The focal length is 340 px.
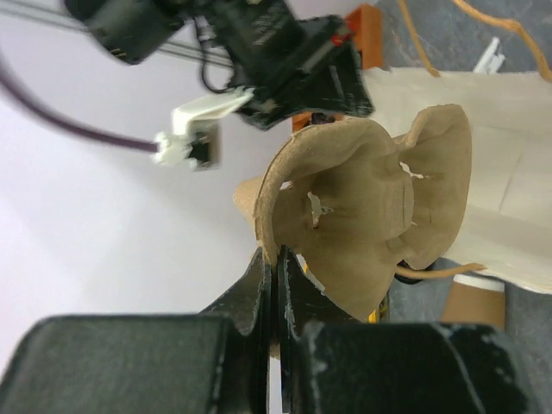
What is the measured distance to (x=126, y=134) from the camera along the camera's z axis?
0.73m

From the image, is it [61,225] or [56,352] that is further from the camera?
[61,225]

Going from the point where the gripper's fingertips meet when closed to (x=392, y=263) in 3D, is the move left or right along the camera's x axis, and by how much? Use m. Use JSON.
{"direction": "right", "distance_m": 0.065}

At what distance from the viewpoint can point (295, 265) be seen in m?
0.11

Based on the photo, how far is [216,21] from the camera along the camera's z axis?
0.751 feet

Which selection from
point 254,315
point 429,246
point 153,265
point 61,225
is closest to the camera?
point 254,315

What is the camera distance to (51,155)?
0.65 meters

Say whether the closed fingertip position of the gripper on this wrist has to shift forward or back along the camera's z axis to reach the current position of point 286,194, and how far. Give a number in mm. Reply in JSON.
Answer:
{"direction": "forward", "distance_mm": 34}

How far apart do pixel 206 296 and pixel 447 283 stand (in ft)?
1.57

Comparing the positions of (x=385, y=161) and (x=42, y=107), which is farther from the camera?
(x=42, y=107)

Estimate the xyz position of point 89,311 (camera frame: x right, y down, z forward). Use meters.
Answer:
(-0.358, 0.193, 0.625)

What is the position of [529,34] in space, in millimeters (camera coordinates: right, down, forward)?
(332, -232, 448)

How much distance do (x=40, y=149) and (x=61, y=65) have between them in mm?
189

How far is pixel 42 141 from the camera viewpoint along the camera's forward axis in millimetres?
644

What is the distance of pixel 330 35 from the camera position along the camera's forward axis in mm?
243

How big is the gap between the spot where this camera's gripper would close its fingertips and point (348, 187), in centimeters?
6.4

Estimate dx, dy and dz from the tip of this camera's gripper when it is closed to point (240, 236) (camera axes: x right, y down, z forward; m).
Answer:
(-0.096, 0.049, 0.659)

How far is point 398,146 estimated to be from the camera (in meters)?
0.18

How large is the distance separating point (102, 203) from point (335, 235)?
61.5cm

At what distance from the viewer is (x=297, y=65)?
0.24 meters

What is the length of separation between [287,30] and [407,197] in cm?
14.3

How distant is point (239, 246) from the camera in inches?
31.53

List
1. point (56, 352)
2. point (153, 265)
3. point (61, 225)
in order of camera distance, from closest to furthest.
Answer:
point (56, 352), point (61, 225), point (153, 265)

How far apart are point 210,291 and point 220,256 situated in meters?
0.08

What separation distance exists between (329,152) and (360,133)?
19 mm

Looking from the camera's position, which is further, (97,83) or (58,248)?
(97,83)

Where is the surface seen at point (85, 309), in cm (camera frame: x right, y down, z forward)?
(-36.4, 18.8, 62.3)
